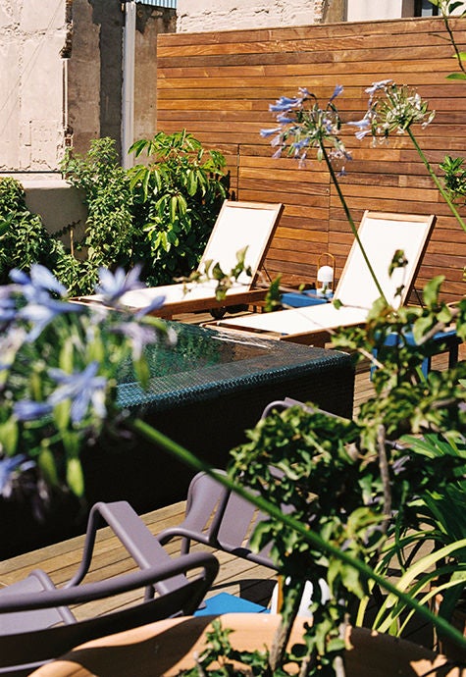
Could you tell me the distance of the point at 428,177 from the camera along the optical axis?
297 inches

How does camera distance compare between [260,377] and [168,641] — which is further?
[260,377]

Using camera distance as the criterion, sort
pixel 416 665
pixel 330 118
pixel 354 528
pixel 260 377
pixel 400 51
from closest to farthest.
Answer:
pixel 354 528 < pixel 416 665 < pixel 330 118 < pixel 260 377 < pixel 400 51

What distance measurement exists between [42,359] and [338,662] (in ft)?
2.12

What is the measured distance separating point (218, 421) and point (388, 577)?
3.13 ft

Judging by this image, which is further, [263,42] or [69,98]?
[69,98]

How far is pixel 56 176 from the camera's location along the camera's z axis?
15.3m

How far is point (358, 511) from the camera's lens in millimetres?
1127

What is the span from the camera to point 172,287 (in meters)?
7.62

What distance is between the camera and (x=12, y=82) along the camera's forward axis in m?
15.8

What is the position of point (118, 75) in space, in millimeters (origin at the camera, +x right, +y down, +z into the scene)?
(-1827, -4193, 15820)

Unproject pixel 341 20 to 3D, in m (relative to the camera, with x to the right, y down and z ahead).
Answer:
(1.20, -3.50, 10.93)

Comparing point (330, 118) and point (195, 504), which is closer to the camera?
point (330, 118)

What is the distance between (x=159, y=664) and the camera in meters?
1.37

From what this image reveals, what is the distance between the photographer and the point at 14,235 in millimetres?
8078

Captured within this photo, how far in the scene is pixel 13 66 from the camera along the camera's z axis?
15766mm

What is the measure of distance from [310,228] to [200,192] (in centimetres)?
115

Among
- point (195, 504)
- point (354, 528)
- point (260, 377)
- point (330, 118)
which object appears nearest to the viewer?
point (354, 528)

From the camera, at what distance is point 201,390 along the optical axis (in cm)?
383

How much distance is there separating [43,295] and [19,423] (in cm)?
11

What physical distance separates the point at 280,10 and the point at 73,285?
4.42 metres

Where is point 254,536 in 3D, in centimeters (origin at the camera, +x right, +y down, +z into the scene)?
(2, 22, 112)

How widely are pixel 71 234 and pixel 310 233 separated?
2.10 m
